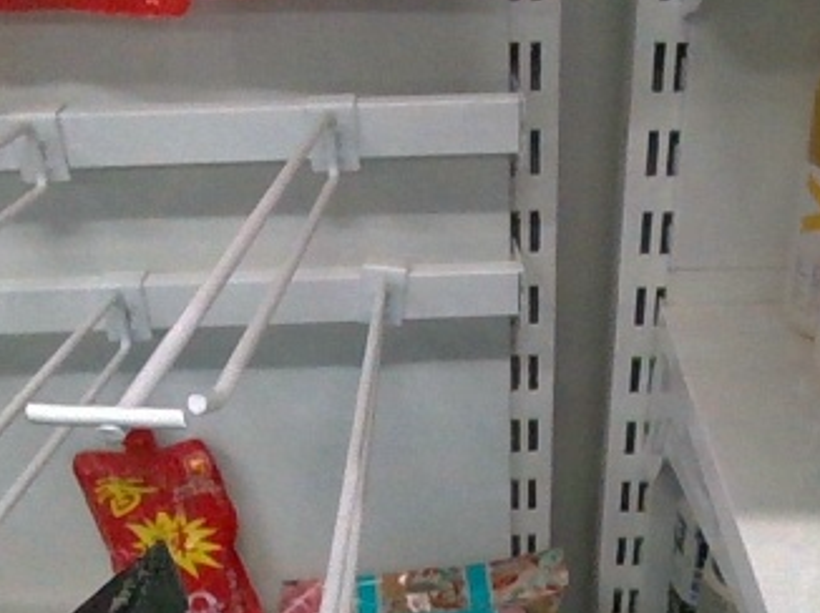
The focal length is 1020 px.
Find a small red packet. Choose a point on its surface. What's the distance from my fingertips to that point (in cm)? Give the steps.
Where the fingertips would meet: at (587, 595), depth ~ 10.0 cm
Small red packet: at (152, 496), depth ~ 64.1 cm
Forward = object depth - fingertip depth = 64.1 - 10.0 = 54.1 cm
Right of the fingertips ~ -22.8 cm
Down from the fingertips ~ 6.0 cm
Total distance = sqrt(forward**2 + right**2 + down**2) = sqrt(54.1**2 + (-22.8)**2 + 6.0**2) = 59.0 cm
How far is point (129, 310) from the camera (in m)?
0.550
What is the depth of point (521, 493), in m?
0.688
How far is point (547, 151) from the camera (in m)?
0.570
